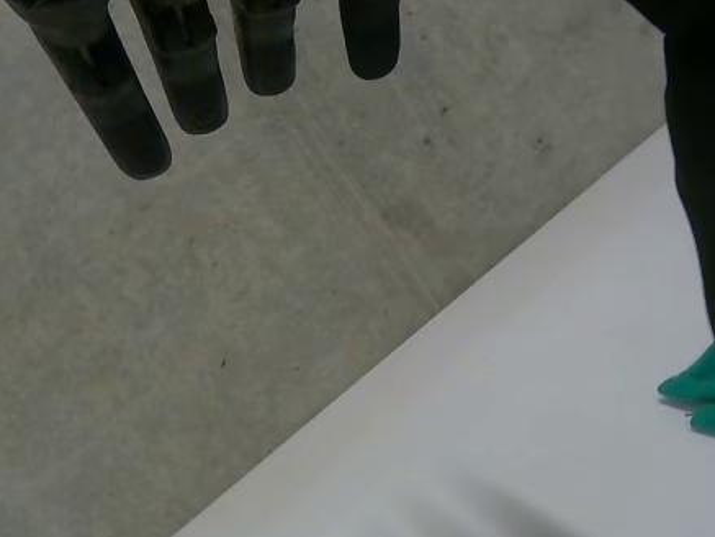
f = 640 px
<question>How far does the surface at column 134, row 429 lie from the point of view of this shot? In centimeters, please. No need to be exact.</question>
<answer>The surface at column 134, row 429 sits 61 centimeters from the camera.</answer>
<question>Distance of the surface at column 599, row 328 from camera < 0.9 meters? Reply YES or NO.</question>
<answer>YES</answer>
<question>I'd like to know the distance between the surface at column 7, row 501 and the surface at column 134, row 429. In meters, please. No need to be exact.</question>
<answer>Straight-line distance, the surface at column 7, row 501 to the surface at column 134, row 429: 0.12 meters.</answer>
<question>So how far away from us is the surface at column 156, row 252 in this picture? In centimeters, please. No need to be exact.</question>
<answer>The camera sees the surface at column 156, row 252 at a depth of 62 centimeters.</answer>
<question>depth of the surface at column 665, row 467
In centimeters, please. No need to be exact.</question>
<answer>The range from the camera to the surface at column 665, row 467 is 28 centimeters.</answer>
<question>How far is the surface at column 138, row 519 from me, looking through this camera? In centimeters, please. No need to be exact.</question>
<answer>The distance between the lens and the surface at column 138, row 519 is 60 centimeters.</answer>
